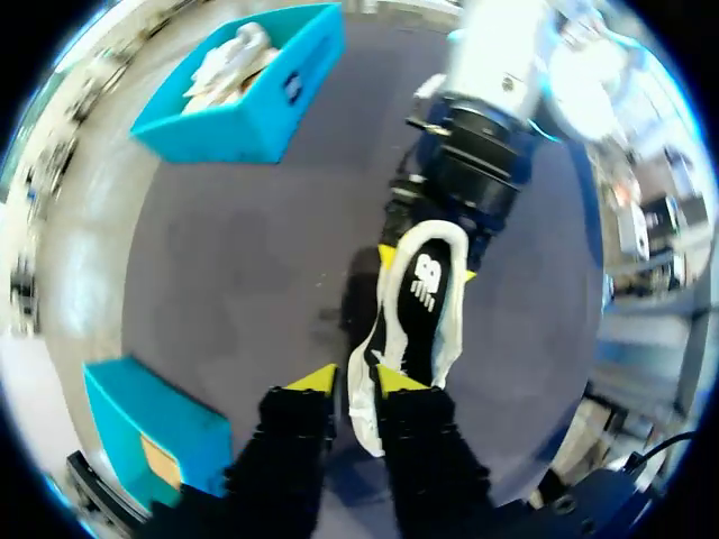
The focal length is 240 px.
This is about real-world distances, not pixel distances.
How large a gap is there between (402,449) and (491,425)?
339mm

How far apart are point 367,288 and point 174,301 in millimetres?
326

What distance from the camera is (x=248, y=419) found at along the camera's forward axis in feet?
0.955

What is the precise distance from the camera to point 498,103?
13.4cm

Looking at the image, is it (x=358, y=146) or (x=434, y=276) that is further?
(x=358, y=146)

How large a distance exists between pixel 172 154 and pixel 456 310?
53.2 cm

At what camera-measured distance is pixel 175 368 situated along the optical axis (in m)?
0.304

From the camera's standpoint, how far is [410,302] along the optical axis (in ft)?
0.863

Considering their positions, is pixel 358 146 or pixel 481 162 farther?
pixel 358 146

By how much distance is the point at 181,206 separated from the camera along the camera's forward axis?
33.3 cm

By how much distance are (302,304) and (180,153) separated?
1.203 feet

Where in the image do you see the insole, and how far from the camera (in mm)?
(426, 294), 255 mm

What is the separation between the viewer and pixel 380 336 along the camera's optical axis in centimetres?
23.4

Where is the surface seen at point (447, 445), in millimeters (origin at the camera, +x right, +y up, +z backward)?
(30, -56, -59)

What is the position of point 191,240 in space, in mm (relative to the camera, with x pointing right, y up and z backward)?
(-277, 57, -324)

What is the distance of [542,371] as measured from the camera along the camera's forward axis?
277 millimetres

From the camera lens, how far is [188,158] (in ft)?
1.073

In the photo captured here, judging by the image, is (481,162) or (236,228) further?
(236,228)
